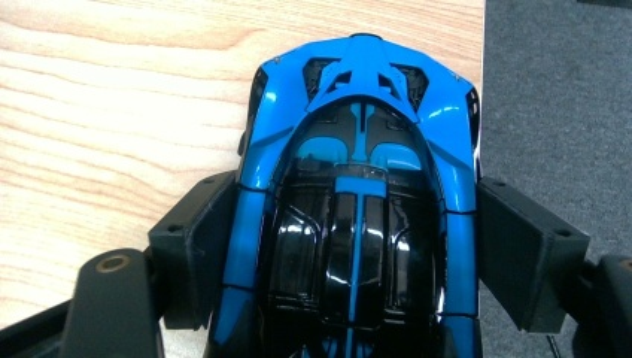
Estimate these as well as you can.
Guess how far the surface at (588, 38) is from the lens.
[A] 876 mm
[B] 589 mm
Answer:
A
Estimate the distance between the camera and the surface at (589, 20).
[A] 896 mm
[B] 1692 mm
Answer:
A
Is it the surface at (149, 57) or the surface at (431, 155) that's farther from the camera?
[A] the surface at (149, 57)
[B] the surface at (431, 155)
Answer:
A
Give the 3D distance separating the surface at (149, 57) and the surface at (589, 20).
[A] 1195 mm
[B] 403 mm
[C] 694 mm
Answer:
A
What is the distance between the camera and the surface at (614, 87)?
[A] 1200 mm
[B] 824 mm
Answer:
B
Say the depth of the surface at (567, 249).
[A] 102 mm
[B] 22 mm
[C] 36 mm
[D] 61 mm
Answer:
D
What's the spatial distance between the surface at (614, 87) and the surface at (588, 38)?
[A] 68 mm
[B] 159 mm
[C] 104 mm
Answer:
B
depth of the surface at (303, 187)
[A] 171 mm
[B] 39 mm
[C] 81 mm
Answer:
C
